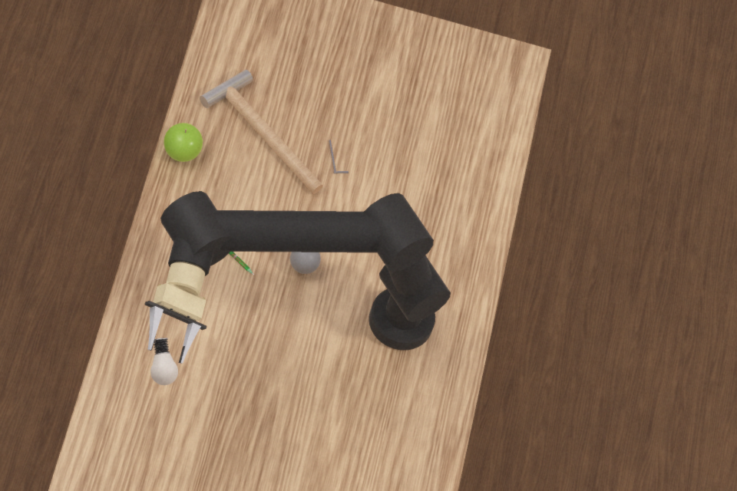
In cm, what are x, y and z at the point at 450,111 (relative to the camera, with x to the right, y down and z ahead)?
(15.9, -26.1, 485.4)

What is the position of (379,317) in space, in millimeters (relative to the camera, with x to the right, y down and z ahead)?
(20, 132, 4541)

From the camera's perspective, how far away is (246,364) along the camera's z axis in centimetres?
448.1

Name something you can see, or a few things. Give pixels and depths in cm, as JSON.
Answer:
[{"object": "ball", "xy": [305, 261], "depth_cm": 455.9}, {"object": "bulb", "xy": [163, 364], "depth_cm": 409.6}]

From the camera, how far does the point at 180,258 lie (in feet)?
13.616

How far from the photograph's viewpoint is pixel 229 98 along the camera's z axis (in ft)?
15.607

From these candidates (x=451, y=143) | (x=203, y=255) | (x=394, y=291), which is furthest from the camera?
(x=451, y=143)

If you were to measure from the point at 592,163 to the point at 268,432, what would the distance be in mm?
1649

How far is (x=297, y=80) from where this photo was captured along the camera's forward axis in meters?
4.827

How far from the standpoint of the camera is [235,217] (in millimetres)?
4180

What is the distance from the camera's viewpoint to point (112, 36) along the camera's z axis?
5763mm

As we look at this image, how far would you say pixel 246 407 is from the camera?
14.555ft

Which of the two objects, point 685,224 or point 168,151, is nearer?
point 168,151

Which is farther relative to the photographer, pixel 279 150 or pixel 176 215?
pixel 279 150

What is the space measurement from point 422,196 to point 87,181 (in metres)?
1.088

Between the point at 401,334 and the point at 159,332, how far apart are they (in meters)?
0.440

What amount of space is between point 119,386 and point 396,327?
0.517 m

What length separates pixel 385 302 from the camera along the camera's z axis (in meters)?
4.560
